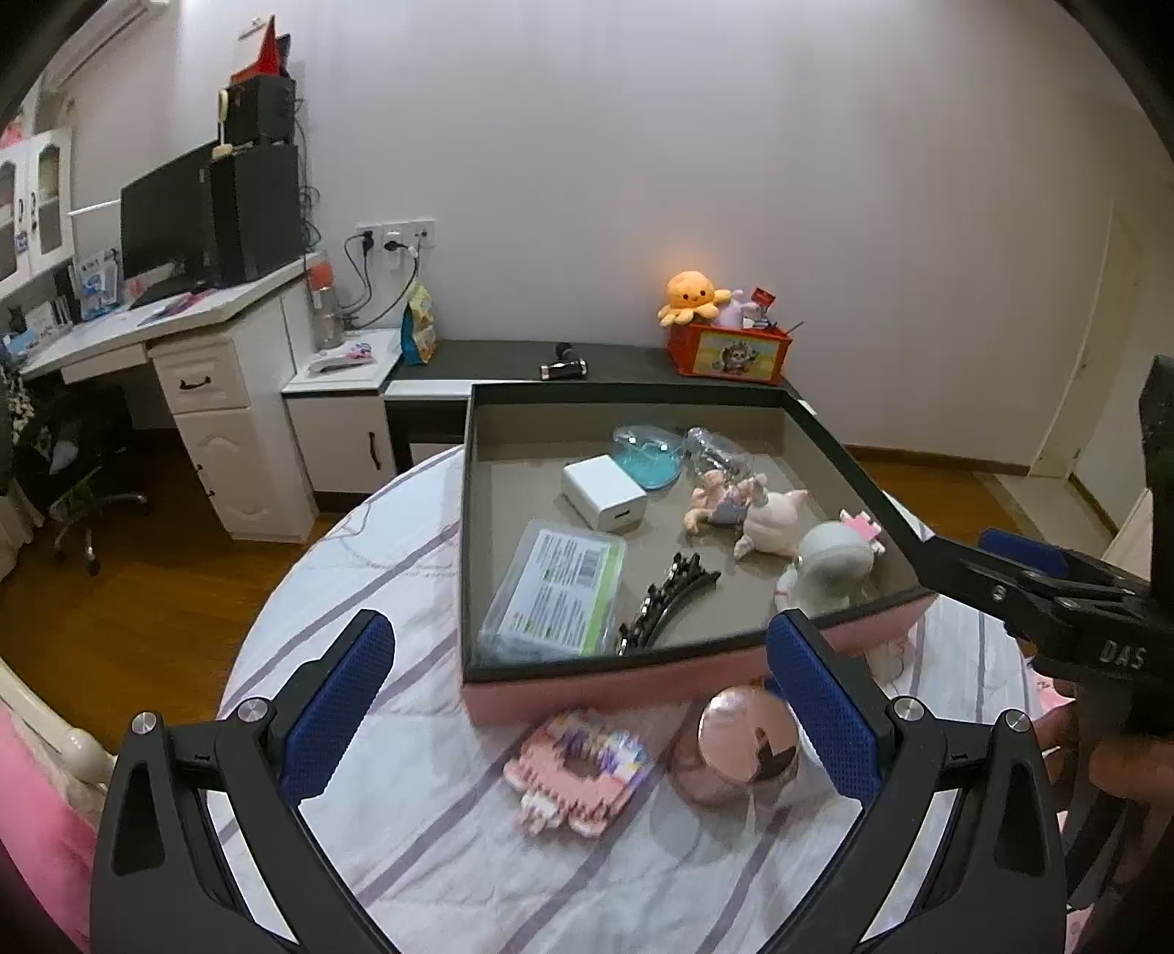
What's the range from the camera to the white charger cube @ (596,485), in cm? 30
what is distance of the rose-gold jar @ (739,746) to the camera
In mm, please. 149
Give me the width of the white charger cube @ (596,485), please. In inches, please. 2
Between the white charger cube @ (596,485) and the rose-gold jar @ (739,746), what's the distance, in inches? 7
